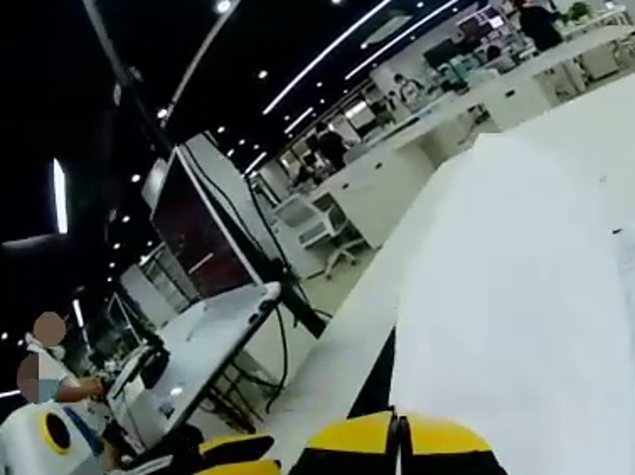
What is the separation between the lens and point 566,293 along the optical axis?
260 mm

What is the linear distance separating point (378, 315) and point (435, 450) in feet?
1.45

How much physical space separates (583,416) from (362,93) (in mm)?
6001

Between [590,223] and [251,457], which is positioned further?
[590,223]

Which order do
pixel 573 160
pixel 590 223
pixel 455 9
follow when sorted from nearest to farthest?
pixel 590 223, pixel 573 160, pixel 455 9

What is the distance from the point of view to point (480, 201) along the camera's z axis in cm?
60.5

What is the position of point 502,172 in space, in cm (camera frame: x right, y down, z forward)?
(37.5, -14.1, 65.4)

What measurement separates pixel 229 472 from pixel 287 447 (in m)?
0.27

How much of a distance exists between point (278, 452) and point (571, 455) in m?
0.34

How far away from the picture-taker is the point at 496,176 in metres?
0.67

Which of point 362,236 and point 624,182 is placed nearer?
point 624,182

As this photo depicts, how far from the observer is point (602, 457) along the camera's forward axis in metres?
0.12

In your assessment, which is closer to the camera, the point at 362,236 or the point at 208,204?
the point at 208,204

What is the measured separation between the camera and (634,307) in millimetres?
184

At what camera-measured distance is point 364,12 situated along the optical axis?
4.46 metres

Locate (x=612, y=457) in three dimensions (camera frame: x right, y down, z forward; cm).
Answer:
(15.8, 12.4, 11.8)

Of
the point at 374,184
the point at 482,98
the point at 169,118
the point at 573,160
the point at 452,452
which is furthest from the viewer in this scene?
the point at 169,118

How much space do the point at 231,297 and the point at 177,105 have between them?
424.6cm

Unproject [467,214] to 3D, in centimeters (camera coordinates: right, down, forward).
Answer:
(26.8, -4.4, 60.0)

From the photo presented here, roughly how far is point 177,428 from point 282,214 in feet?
10.50

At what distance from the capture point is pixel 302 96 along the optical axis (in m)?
5.66

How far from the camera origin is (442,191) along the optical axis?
826 millimetres

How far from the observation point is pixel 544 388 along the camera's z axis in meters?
0.20
